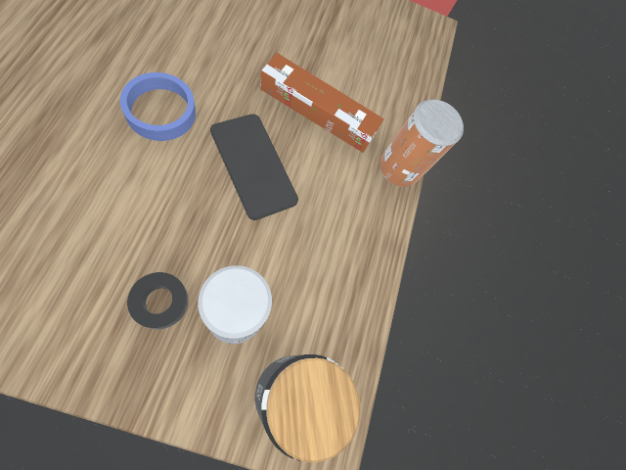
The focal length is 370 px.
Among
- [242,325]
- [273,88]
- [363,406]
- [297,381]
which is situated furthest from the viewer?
[273,88]

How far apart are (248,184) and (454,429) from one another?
1.139 metres

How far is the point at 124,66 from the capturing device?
1.722 feet

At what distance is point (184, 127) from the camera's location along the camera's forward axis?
499mm

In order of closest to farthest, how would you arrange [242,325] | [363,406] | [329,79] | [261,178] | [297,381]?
1. [297,381]
2. [242,325]
3. [363,406]
4. [261,178]
5. [329,79]

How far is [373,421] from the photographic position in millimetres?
1165

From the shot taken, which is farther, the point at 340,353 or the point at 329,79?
the point at 329,79

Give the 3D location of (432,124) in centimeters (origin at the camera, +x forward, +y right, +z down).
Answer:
(44.4, 14.4, -13.2)

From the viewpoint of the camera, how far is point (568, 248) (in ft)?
5.025

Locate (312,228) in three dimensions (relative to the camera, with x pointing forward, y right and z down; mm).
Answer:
(503, -1, -9)

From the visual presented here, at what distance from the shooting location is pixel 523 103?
5.740ft

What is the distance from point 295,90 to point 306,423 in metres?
0.421

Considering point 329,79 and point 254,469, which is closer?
point 254,469

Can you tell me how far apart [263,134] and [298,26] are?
0.225 meters

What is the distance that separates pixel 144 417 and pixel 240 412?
0.101 meters

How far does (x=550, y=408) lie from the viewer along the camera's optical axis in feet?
4.246

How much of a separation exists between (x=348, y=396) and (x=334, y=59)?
0.515m

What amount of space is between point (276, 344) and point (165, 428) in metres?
0.145

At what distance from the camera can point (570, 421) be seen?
129.4 cm

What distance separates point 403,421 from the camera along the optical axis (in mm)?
1183

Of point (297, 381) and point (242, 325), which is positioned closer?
point (297, 381)

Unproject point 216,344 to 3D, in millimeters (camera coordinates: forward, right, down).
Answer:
(432, -113, 127)

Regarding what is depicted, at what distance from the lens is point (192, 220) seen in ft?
1.553
